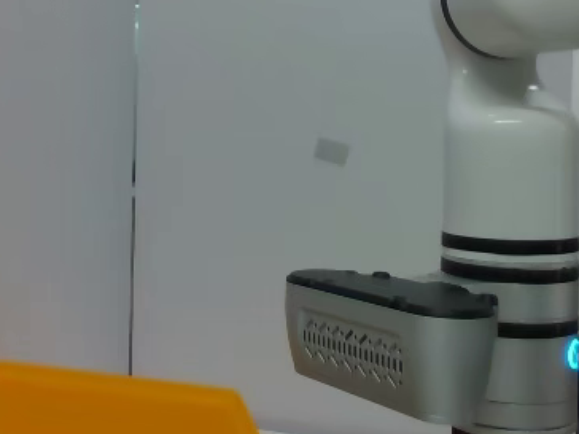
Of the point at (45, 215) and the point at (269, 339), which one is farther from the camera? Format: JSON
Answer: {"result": "point at (269, 339)"}
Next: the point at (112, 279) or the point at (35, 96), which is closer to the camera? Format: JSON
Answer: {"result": "point at (35, 96)"}
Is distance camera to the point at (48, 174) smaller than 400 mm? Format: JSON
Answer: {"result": false}
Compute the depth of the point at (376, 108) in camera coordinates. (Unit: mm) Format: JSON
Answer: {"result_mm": 871}
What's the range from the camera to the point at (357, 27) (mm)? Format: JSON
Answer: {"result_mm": 868}
